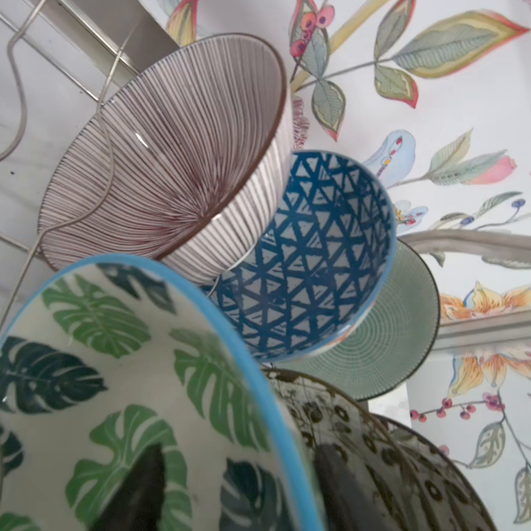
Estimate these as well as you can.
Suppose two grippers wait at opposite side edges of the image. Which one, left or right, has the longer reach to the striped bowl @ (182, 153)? right
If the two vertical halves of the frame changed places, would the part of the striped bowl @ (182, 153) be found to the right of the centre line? yes
